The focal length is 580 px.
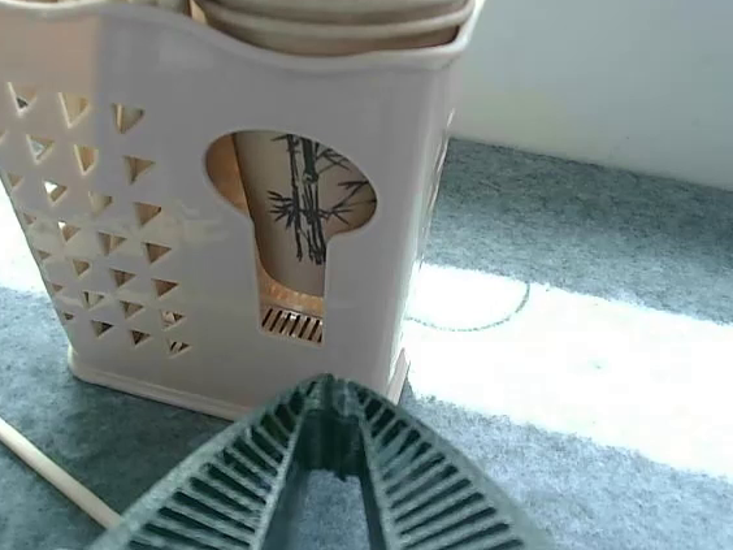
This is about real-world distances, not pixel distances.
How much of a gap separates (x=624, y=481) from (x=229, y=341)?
16.2 cm

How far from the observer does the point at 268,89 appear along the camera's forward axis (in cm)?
14.1

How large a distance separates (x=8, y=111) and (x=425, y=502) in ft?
0.513

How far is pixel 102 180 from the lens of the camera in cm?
17.5

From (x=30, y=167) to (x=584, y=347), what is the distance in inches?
9.55

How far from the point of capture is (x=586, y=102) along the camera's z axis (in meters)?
0.412

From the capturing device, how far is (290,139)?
0.150 meters

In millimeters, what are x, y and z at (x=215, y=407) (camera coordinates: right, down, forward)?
(-61, 53, 235)

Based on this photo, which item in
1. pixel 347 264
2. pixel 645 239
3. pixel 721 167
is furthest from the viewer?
pixel 721 167

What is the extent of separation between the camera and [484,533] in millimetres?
88

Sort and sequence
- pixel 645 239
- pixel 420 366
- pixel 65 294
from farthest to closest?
pixel 645 239, pixel 420 366, pixel 65 294

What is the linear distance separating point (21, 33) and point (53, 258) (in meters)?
0.082

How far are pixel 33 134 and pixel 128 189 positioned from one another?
1.18 inches

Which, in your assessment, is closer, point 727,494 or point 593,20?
point 727,494

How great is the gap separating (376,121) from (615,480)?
17.6 centimetres

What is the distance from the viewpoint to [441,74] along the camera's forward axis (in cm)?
13.3

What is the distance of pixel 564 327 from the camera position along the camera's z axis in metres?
0.295

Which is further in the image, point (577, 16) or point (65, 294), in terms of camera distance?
point (577, 16)

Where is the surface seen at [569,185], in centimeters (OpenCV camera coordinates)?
(14.1, -6.2, 40.7)

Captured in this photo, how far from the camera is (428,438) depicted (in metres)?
0.108

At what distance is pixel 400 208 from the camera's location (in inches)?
6.18

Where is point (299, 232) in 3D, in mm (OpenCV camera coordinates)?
(-20, -13, 171)

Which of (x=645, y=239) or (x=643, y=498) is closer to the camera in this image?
(x=643, y=498)
